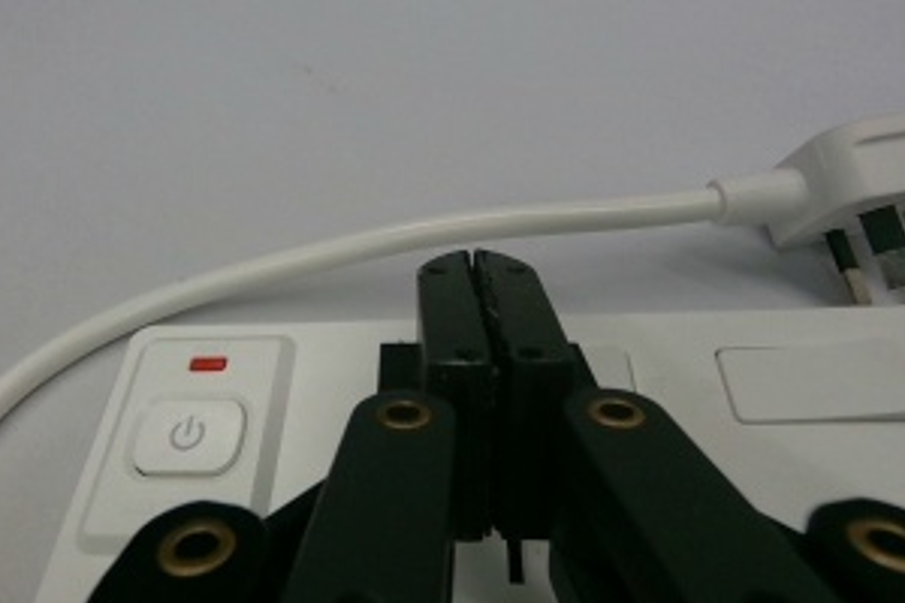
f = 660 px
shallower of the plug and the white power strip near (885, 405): the white power strip
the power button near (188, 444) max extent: 0.02 m
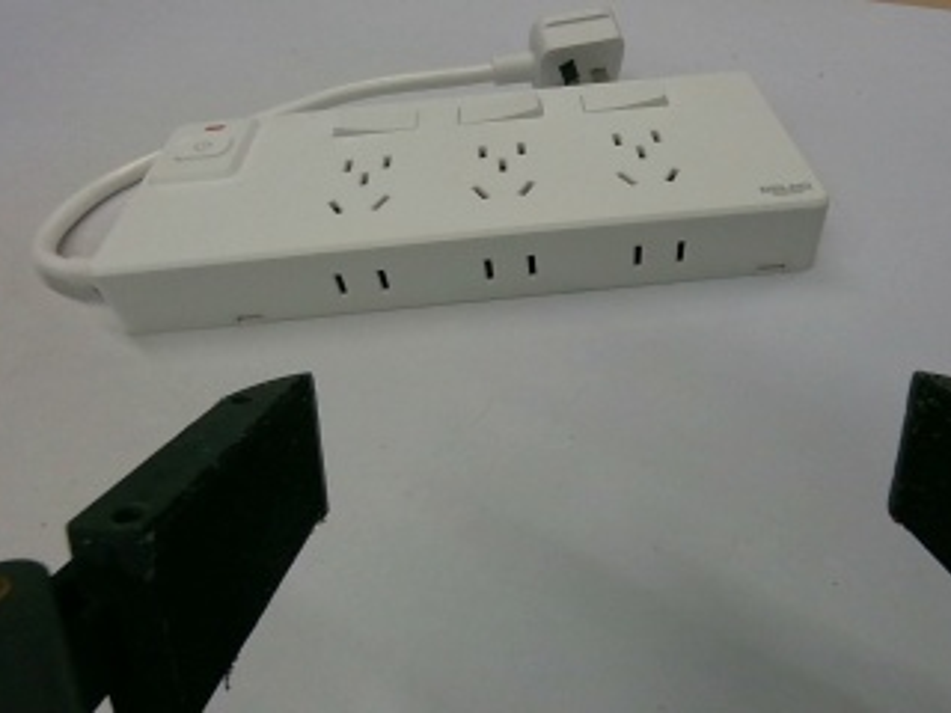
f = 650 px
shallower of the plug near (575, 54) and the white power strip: the white power strip
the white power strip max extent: 0.21 m
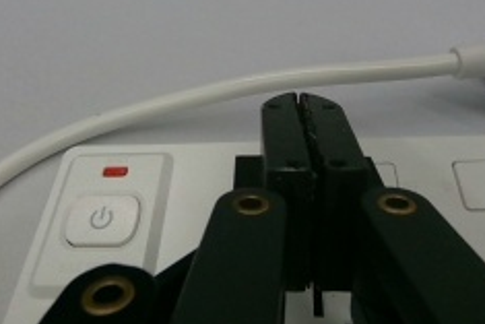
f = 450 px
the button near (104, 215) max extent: 0.02 m
